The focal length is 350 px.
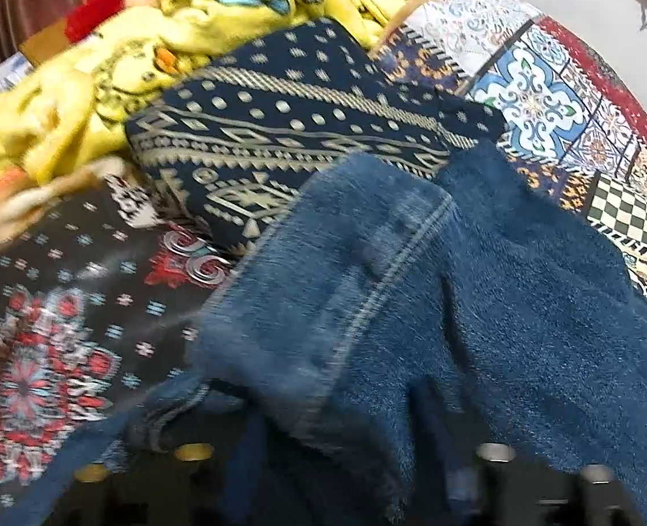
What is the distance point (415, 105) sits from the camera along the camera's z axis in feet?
0.891

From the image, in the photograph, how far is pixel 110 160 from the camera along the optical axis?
21.4cm

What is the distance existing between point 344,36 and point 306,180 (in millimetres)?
202

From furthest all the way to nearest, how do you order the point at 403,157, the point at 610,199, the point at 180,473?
1. the point at 610,199
2. the point at 403,157
3. the point at 180,473

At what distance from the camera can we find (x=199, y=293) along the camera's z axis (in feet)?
0.492

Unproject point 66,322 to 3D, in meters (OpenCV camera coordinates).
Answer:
(-0.119, 0.024, 0.131)

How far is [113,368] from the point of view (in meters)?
0.128

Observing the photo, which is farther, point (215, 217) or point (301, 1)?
point (301, 1)

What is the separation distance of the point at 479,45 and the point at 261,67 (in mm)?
257

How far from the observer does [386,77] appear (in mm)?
298

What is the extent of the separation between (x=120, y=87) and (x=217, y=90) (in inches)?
3.59

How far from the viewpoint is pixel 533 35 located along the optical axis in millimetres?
316

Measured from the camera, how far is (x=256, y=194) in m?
0.163

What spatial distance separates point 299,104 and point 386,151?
0.068 m

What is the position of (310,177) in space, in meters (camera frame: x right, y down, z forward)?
(-0.007, -0.043, 0.177)

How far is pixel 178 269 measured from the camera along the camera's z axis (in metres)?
0.156

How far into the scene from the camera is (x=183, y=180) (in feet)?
0.549

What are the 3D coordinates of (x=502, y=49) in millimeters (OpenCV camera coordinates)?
(198, -252, 315)

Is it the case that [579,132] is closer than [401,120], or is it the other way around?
[401,120]

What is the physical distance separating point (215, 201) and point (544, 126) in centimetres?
36.4

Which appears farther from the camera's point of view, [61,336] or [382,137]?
[382,137]

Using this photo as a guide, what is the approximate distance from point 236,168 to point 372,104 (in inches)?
5.00

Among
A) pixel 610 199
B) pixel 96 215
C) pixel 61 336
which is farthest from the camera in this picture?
pixel 610 199
